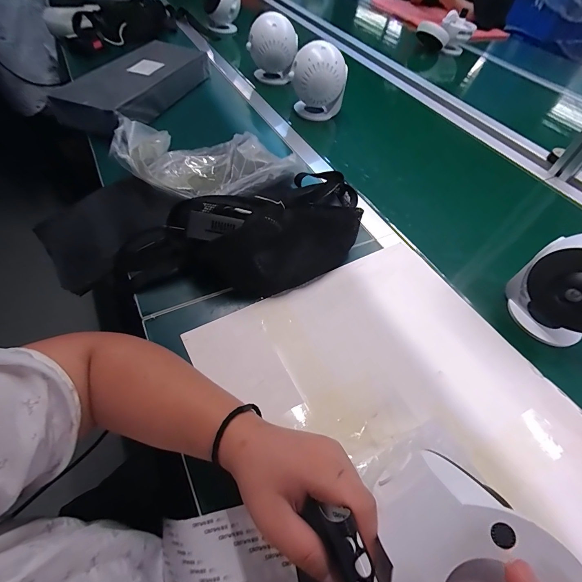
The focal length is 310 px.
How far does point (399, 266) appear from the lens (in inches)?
17.56

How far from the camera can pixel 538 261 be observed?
1.255 ft

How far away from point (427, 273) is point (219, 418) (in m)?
0.343

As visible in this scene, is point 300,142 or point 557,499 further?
point 300,142

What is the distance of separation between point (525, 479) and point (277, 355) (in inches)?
10.57

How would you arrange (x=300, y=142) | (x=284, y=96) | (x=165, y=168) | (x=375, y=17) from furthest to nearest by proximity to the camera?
(x=375, y=17), (x=284, y=96), (x=300, y=142), (x=165, y=168)

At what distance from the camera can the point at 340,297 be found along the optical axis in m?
0.410

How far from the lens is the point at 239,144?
0.523 m

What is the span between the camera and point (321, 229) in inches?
17.19

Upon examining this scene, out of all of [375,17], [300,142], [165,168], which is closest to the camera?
[165,168]

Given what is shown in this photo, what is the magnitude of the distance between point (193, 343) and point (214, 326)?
3.1 centimetres

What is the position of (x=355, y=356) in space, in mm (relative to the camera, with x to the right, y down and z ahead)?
(76, 77, 367)

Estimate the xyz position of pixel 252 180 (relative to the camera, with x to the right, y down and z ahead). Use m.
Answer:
(-0.059, -0.169, 0.475)

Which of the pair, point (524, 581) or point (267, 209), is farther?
point (267, 209)

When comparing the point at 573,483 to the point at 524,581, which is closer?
the point at 524,581

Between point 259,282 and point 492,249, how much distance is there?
0.716 metres

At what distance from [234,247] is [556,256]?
1.246 ft

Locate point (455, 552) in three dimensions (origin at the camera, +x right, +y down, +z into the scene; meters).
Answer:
(0.083, 0.132, 0.156)

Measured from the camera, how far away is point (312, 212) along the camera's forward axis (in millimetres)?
428

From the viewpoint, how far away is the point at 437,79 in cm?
115.8

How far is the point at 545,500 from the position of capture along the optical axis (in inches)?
11.28

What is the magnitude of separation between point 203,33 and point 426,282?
1.196 metres

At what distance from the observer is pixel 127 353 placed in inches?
11.15
